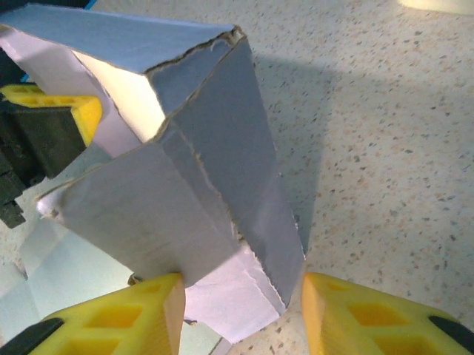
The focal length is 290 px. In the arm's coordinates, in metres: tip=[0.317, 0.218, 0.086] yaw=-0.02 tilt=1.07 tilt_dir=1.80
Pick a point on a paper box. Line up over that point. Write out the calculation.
Paper box: pixel (215, 148)
Spot straight below the gripper: (302, 314)
Gap right in the image ≈ 0.010 m (measured in the arm's xy plane; from this camera angle, the point appears left of the landing spot)
Gap up in the image ≈ 0.026 m
Image right, in the arm's axes = (cos(yaw), sin(yaw)) = (cos(-0.02), sin(-0.02)) = (1.000, -0.020)
Image up, in the arm's axes = (-sin(yaw), cos(yaw)) = (0.020, 1.000)
Move = gap right × image right + gap up × image up = 0.010 × (1.000, -0.020) + 0.026 × (0.020, 1.000) = (0.011, 0.026) m
Goal = tip + move = (0.317, 0.218) + (0.011, 0.026) = (0.328, 0.244) m
Distance to move = √(0.011² + 0.026²) = 0.028 m
Lined up to begin with (within 0.02 m)? 0.028 ≥ 0.02, so no
